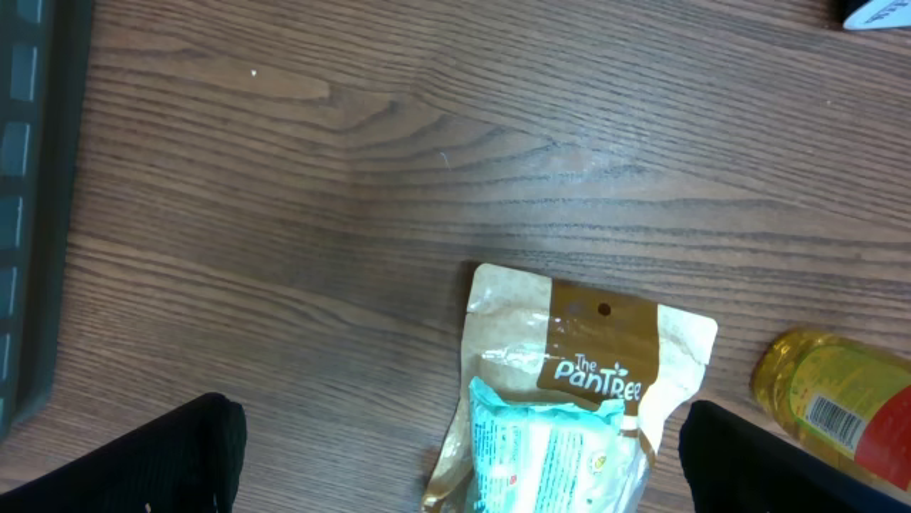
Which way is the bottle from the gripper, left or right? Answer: right
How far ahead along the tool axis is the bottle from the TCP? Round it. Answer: 0.11 meters
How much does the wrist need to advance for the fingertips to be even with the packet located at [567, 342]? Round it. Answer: 0.13 meters
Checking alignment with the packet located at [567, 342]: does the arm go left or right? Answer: right
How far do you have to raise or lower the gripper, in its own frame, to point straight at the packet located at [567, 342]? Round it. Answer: 0.08 meters down
